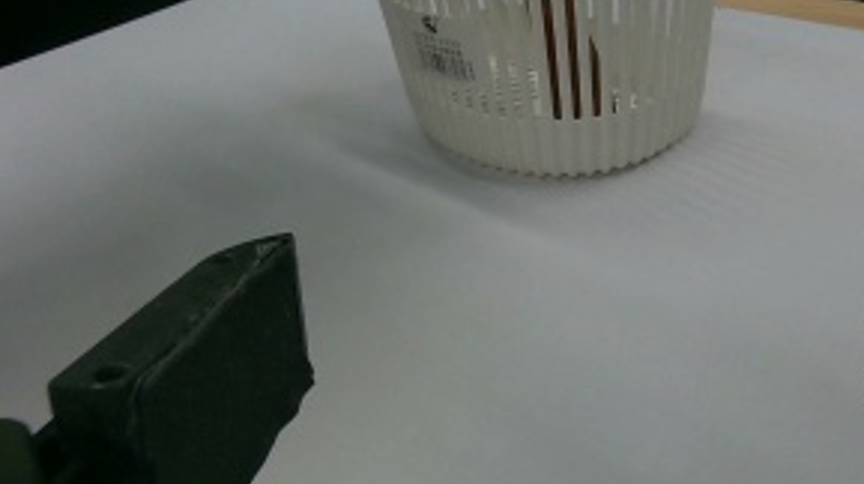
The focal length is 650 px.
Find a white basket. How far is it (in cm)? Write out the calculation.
Pixel: (557, 94)
Opposite edges: (390, 37), (712, 12)
Apparent size = sqrt((712 - 390)^2 + (37 - 12)^2) = 323 px
Real size: about 13.6 cm
Distance from the camera = focal length * real size / apparent size = 650 * 13.6 / 323 = 27.4 cm
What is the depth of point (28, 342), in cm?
23.8
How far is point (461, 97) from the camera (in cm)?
26.8
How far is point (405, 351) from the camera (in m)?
0.216
